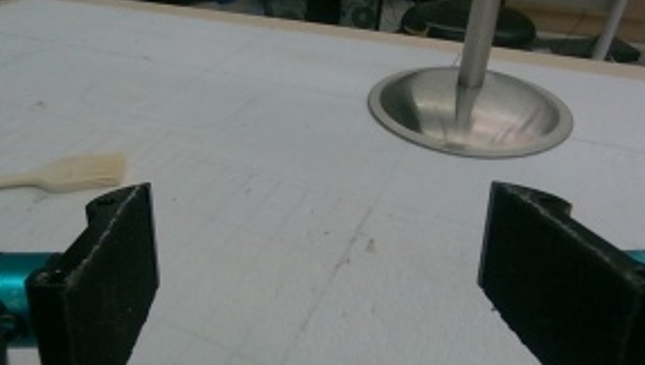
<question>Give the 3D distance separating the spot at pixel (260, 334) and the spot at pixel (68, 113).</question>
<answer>27.0 cm.</answer>
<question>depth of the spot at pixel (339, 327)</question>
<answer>21.7 cm.</answer>
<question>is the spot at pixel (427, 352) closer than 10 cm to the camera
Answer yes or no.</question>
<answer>No.</answer>
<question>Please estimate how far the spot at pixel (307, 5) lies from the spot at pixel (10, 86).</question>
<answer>144.4 cm.</answer>
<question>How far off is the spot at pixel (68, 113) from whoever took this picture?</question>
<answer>37.5 cm.</answer>
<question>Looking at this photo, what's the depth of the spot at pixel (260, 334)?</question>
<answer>21.1 cm.</answer>
